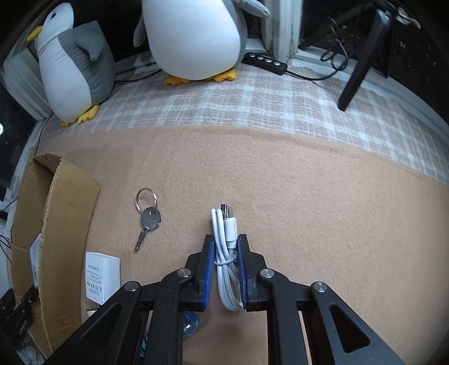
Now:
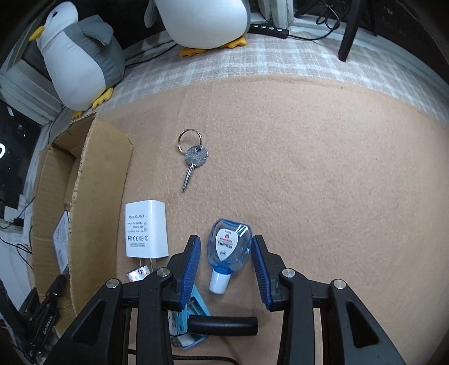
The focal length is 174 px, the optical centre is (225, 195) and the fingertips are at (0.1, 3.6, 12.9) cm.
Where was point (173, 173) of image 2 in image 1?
[129, 230]
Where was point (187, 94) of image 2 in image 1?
[157, 139]
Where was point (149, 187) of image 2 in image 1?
[109, 238]
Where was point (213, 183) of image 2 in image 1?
[161, 253]
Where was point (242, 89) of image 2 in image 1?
[212, 144]
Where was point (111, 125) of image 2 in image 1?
[76, 168]
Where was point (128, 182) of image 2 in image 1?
[93, 225]
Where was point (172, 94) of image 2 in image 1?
[143, 135]
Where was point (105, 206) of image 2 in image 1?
[69, 249]
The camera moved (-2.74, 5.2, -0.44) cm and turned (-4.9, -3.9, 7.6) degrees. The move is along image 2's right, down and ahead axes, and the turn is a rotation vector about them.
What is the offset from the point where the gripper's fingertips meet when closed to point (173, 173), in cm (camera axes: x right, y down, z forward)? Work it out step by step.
Match in image 1: (129, 230)
Lens distortion: too large to triangulate
Depth ≈ 15.5 cm
Right of the camera ≈ -4.9 cm
Down from the camera ≈ -2.0 cm
From the fingertips = (right, down, depth) − fingertips = (-4.9, -2.0, 15.5) − (0.1, 3.6, 12.9) = (-5.0, -5.6, 2.6) cm
Would closing now pinch that exact spot? no
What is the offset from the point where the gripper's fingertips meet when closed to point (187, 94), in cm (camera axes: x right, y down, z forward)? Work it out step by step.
Match in image 1: (157, 139)
Lens distortion: too large to triangulate
Depth ≈ 17.5 cm
Right of the camera ≈ -4.4 cm
Down from the camera ≈ -11.7 cm
From the fingertips = (right, down, depth) − fingertips = (-4.4, -11.7, 17.5) − (0.1, 3.6, 12.9) = (-4.5, -15.3, 4.6) cm
Would closing now pinch that exact spot? no
